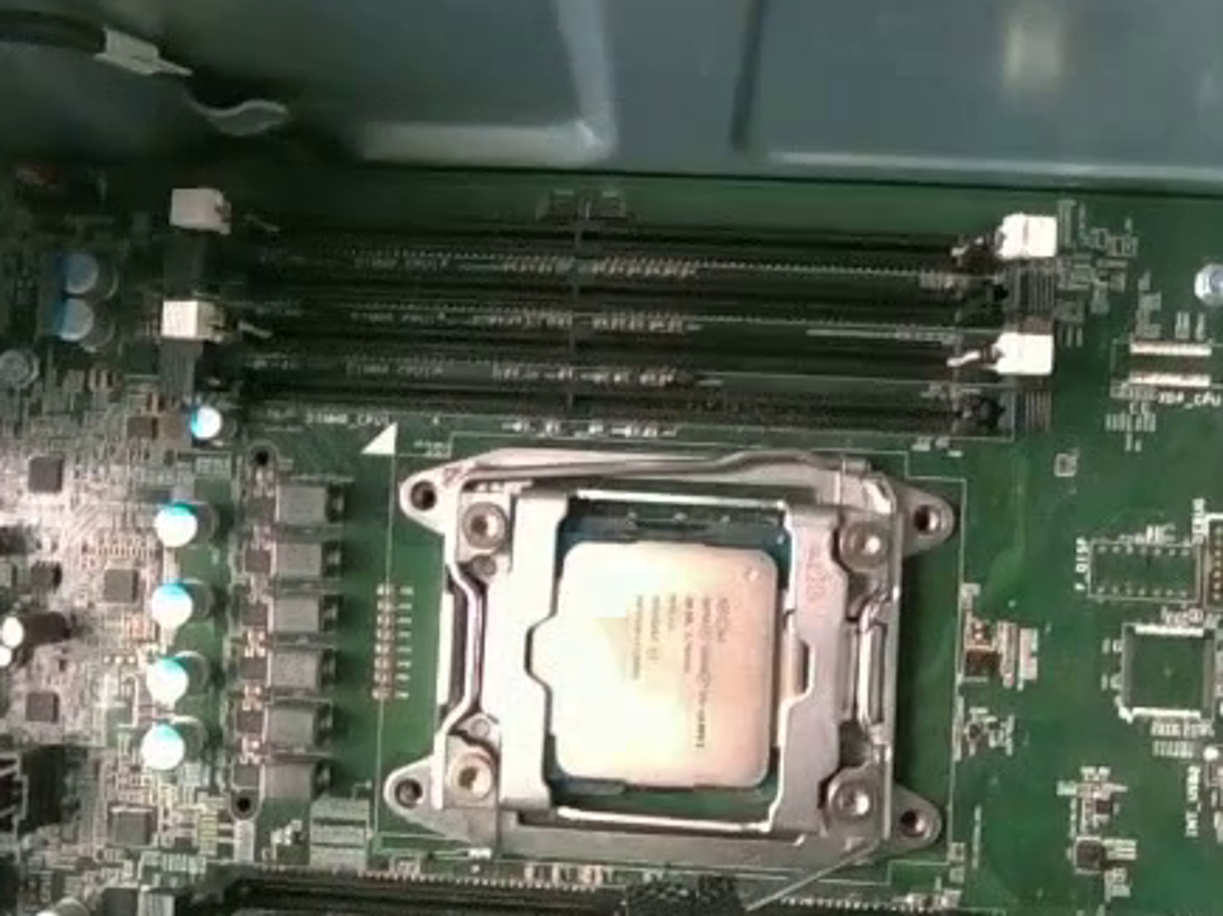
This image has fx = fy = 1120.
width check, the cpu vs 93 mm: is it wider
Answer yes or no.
No.
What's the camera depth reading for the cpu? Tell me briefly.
Somewhere near 201 mm.
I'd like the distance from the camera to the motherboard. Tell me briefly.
About 206 mm from the camera.
